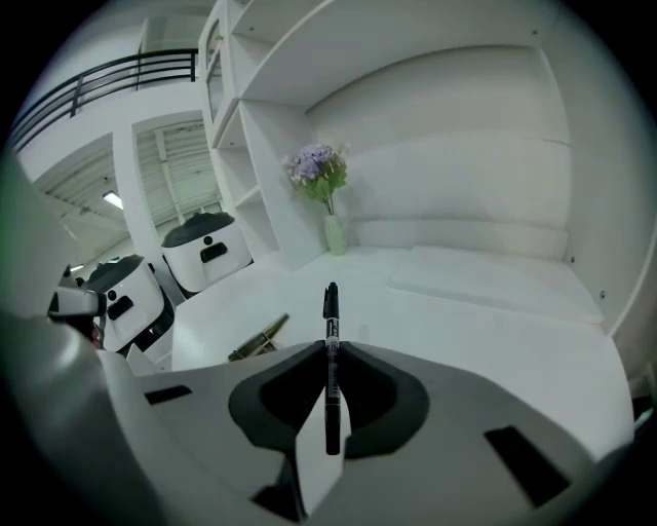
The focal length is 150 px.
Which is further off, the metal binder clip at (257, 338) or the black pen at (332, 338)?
The metal binder clip.
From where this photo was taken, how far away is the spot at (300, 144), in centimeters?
40.2 cm.
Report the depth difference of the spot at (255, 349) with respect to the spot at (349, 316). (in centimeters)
-6.0 cm.
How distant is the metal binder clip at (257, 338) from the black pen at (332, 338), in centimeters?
14.7 cm.
